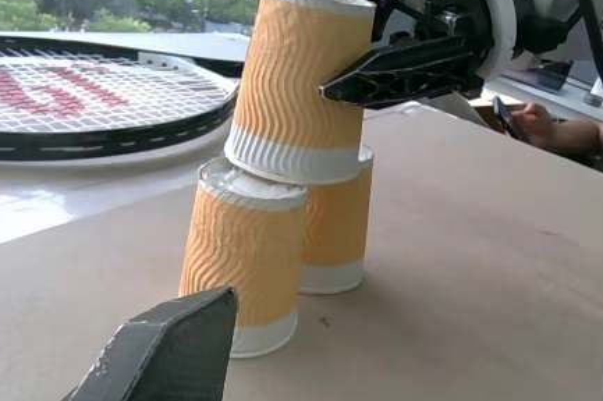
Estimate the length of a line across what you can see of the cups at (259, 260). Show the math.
Physical size ≈ 5.4 cm
Endpoints: (183, 254), (301, 264)
Size in pixels = sqrt((301 - 183)^2 + (264 - 254)^2) = 118 px
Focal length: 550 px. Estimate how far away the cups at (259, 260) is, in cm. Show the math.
Depth = focal length * physical size / size in pixels = 550 * 5.4 / 118 = 25.2 cm
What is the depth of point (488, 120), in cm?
106.4
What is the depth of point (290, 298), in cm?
26.3
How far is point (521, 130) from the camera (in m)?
1.071
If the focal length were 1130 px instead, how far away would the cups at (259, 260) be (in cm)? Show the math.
Depth = focal length * physical size / size in pixels = 1130 * 5.4 / 118 = 51.7 cm
